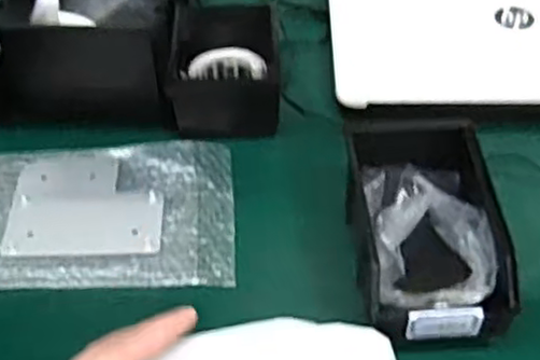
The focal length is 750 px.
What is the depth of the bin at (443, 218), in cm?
59.2
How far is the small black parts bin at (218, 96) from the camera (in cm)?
72.0
